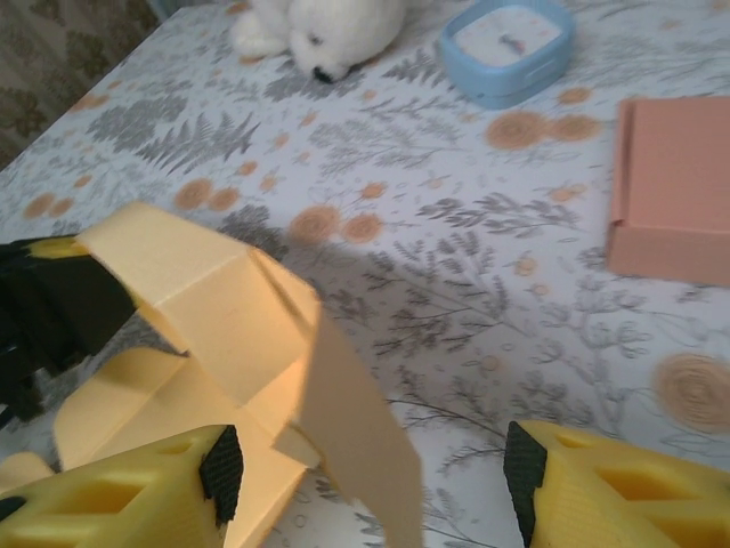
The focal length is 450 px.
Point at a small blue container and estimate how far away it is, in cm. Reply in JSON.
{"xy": [497, 88], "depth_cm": 34.4}
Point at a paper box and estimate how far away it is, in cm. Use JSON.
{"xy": [670, 219], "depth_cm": 21.7}
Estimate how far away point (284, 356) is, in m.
0.169
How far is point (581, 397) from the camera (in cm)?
22.2
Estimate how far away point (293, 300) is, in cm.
16.0
